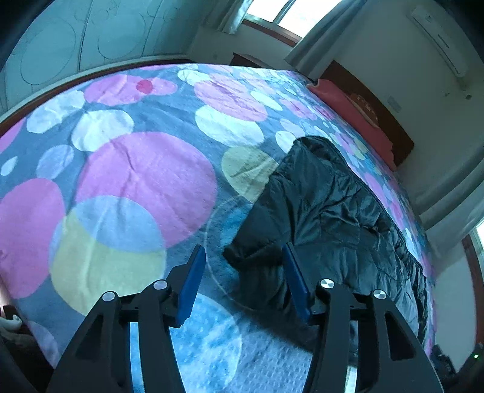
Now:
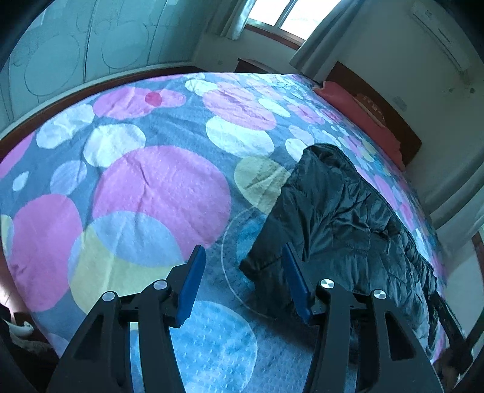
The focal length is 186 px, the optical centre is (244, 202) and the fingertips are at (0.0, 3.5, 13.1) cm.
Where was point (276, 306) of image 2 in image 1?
[261, 298]
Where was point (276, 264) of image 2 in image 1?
[261, 253]
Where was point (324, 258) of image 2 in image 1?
[311, 249]
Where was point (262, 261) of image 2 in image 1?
[246, 249]
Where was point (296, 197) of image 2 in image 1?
[284, 185]
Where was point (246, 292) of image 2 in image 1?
[231, 283]
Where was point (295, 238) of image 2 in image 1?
[281, 227]
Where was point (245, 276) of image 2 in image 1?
[229, 265]
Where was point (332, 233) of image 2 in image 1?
[320, 226]
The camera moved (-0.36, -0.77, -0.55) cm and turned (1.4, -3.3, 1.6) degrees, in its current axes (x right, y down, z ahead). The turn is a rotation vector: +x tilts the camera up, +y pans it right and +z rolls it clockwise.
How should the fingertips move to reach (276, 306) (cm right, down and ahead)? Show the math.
Same point in image 1: (261, 298)
Lens distortion: too large to triangulate
Estimated depth ≈ 13.9 cm
Right of the camera ≈ 2.7 cm
Down from the camera ≈ 8.8 cm
From the fingertips = (right, down, depth) - fingertips = (2.7, 8.8, 13.9) - (0.0, 3.5, 13.1) = (2.7, 5.3, 0.8) cm
If I closed now, would that point be between the fingertips? no
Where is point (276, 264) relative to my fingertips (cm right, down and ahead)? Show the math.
Same point in image 1: (261, 253)
Lens distortion: small
With the camera's turn undone = (261, 253) rotated by (-1.4, 3.3, -1.6) degrees = (274, 258)
Disparity in y = 258 - 264 = -6 px, too small to triangulate
Estimated depth ≈ 14.4 cm
Right of the camera ≈ 2.6 cm
Down from the camera ≈ 5.0 cm
From the fingertips = (right, down, depth) - fingertips = (2.6, 5.0, 14.4) - (0.0, 3.5, 13.1) = (2.6, 1.5, 1.3) cm
If I closed now, would that point be between the fingertips? no
